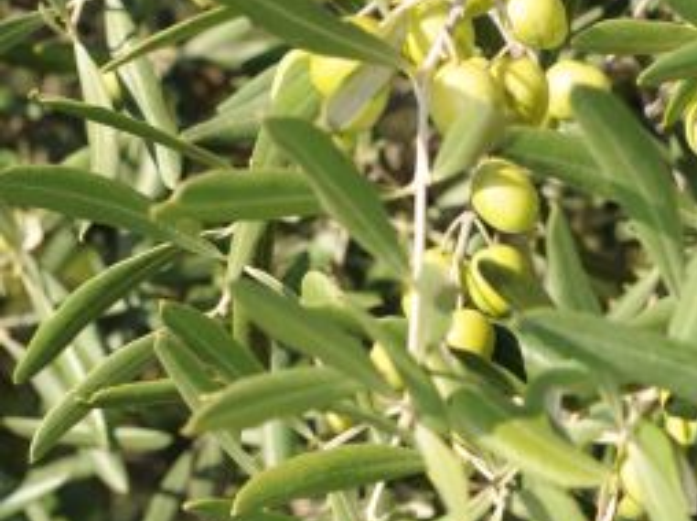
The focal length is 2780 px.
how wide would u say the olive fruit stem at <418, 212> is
Around 0.1 inches, I'd say.
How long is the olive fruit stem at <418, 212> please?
Estimated 2.4 inches.
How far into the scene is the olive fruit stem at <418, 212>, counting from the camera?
22.9 inches, roughly.
